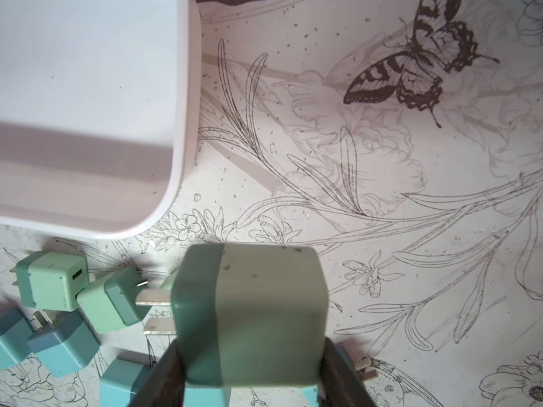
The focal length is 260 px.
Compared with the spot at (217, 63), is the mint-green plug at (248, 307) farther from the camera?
No.

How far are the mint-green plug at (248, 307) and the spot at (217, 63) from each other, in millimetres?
162 mm.

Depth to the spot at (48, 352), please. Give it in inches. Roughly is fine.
9 in.

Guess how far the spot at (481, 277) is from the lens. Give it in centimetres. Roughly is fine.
22 cm.

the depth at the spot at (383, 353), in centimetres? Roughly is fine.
24 cm.

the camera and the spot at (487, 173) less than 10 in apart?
Yes.

